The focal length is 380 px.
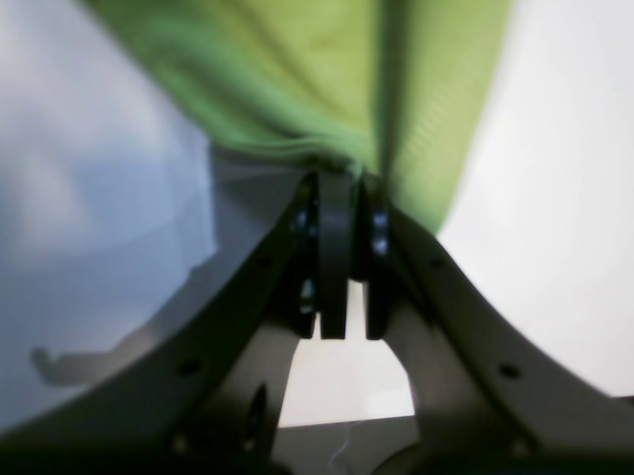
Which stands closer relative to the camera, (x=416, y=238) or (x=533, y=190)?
(x=416, y=238)

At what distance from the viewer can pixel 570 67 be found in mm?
111

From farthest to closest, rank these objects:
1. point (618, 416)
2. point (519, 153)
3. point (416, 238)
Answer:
point (519, 153), point (416, 238), point (618, 416)

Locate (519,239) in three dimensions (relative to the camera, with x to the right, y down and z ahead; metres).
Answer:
(0.076, 0.001, 0.135)

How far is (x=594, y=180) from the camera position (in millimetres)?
127

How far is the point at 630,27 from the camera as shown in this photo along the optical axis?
0.350ft

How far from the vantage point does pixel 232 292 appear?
75 mm

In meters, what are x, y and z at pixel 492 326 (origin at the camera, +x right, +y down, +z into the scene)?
(0.031, 0.016, 0.064)

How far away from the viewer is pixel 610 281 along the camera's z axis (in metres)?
0.15

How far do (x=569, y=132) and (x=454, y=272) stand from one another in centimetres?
8.2

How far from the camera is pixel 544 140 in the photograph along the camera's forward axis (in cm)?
12.0

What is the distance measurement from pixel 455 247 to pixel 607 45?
7.9 cm

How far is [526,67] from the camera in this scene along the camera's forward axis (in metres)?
0.11

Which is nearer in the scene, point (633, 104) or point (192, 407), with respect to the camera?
point (192, 407)

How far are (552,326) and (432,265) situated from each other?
4.45 inches

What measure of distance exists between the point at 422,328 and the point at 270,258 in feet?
0.12

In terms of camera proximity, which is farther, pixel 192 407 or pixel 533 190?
pixel 533 190

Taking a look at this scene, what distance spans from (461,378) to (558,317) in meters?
0.12

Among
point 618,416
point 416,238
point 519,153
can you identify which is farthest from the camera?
point 519,153

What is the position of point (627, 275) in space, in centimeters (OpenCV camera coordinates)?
(13.0, 1.6, 14.7)

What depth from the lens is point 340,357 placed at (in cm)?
14.9

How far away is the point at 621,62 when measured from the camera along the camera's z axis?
11.1cm

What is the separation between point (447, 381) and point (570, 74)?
0.352 feet
